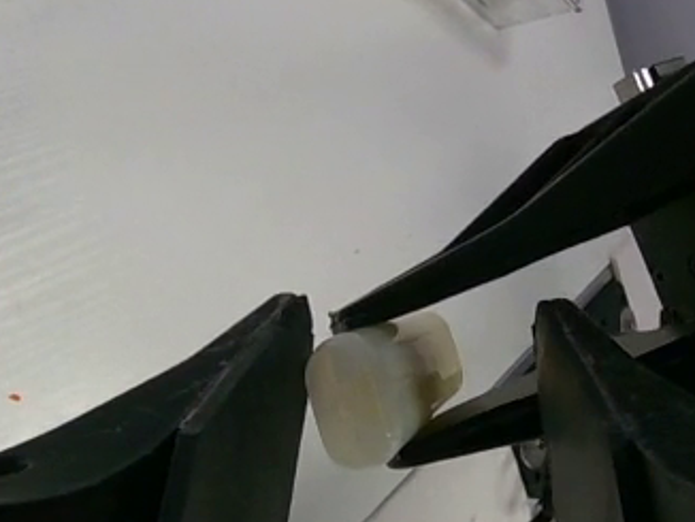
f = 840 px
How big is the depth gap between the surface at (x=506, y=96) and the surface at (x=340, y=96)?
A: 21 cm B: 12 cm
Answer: B
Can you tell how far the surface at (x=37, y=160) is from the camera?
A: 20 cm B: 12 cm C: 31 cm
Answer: C
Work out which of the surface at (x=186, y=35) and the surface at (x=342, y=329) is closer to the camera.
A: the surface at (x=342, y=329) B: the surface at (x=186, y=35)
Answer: A
